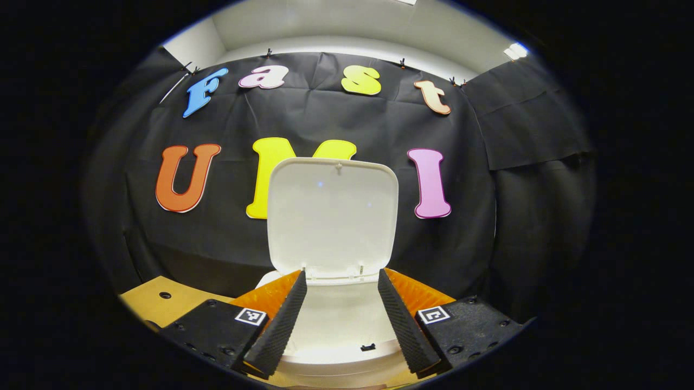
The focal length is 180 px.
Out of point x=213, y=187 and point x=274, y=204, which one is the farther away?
point x=213, y=187
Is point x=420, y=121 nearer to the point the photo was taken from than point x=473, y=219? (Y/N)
N
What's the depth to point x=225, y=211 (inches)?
17 inches
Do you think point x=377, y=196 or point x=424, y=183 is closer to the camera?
point x=377, y=196
